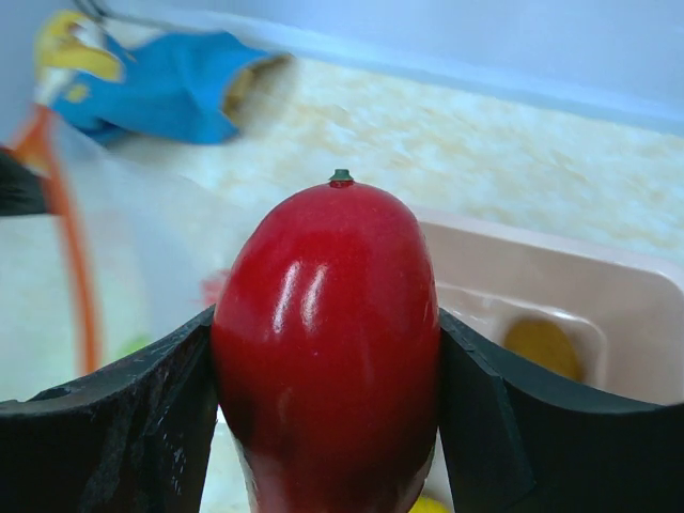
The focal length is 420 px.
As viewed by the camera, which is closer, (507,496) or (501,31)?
(507,496)

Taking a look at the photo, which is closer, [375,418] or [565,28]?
[375,418]

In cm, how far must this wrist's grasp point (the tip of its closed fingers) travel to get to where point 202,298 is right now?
34.5

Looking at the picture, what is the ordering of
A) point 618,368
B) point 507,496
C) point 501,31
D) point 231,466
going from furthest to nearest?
point 501,31 > point 231,466 > point 618,368 > point 507,496

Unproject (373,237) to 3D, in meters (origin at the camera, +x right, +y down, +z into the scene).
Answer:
(0.008, -0.005, 0.103)

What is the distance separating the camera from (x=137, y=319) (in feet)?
1.51

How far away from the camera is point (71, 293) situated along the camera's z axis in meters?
0.49

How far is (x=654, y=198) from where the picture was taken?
42.2cm

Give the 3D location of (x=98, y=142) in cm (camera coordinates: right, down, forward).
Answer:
(-31.0, -14.9, 52.8)

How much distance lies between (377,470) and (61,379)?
47.0cm

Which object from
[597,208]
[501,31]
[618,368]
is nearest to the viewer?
[618,368]

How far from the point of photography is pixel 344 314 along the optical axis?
97 mm

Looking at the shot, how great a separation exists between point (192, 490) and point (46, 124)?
0.604ft

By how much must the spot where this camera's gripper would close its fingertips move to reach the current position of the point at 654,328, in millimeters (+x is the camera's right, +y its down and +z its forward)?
(214, 26, 129)

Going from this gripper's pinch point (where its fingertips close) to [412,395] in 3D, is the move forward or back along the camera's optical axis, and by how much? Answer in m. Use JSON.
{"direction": "back", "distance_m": 0.044}

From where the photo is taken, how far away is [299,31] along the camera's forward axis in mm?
593

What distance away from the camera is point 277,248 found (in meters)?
0.10

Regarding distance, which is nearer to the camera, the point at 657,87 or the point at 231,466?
the point at 231,466

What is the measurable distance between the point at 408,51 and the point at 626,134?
10.89 inches

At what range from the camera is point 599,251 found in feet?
0.87

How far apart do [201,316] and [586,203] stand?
42.9 cm

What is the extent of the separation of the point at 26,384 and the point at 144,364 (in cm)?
48.2

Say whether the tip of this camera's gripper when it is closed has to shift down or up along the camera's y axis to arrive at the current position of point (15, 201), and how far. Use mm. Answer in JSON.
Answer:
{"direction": "up", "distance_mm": 47}

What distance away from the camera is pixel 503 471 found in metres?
0.08

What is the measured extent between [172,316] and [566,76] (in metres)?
0.52

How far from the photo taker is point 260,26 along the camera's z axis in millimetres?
612

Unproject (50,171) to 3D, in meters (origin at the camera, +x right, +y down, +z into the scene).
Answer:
(-0.143, -0.043, 0.203)
